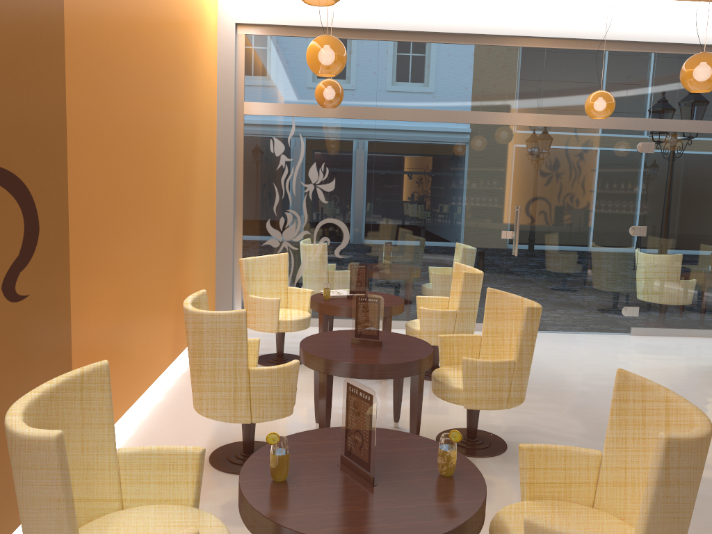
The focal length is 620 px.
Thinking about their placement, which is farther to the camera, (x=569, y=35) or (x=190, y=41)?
(x=569, y=35)

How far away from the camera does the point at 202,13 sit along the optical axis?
20.4 feet

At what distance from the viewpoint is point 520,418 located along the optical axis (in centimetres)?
468

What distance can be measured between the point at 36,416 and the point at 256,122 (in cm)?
565

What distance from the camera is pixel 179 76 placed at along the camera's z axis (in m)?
5.38

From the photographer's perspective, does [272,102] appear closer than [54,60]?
No

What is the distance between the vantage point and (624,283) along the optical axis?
299 inches

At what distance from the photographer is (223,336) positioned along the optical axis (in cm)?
336

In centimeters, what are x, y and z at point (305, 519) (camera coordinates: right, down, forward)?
(-15, 77, 189)

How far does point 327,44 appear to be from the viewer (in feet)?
14.3

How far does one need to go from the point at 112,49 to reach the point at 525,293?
17.9 ft

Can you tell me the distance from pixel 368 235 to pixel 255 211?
1375 millimetres

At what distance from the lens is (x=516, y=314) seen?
14.0ft

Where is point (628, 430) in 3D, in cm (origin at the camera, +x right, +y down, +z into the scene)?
(105, 63, 238)

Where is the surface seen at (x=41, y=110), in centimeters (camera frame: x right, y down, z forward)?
(-148, -74, 291)

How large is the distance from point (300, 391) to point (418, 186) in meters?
3.24

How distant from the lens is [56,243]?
123 inches

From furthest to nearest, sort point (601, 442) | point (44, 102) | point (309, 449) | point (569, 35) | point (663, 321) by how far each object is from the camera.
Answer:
point (663, 321) > point (569, 35) > point (601, 442) > point (44, 102) > point (309, 449)

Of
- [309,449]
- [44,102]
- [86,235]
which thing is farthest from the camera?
[86,235]

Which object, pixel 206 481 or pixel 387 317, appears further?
pixel 387 317

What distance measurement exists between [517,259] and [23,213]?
5.87m

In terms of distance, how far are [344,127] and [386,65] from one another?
0.86m

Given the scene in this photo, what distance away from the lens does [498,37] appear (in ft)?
23.5
